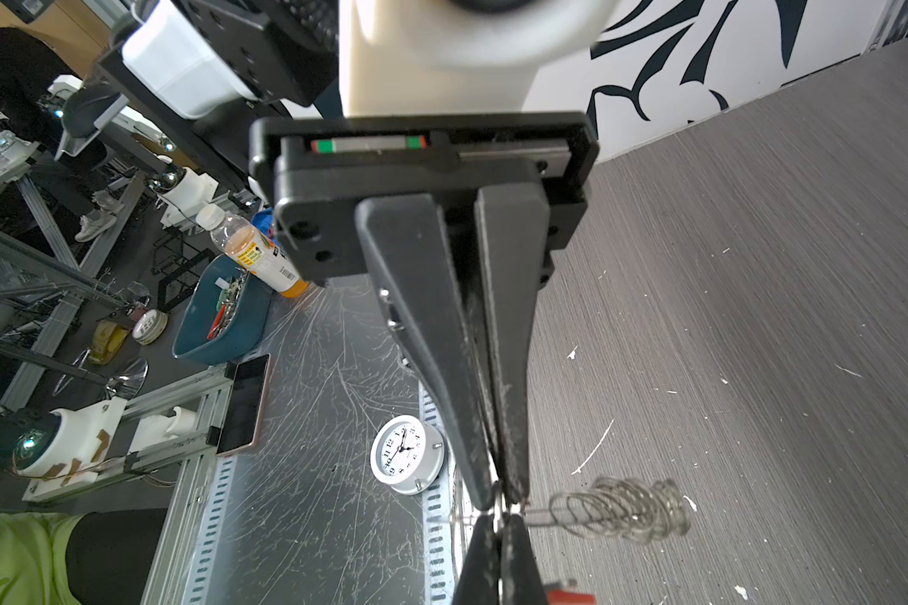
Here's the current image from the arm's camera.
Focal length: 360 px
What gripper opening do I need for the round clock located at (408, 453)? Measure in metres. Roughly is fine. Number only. 0.09
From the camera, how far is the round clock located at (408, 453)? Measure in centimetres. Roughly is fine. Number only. 46
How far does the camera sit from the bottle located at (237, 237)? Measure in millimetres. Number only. 631
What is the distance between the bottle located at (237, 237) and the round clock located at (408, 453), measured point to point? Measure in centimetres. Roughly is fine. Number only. 48
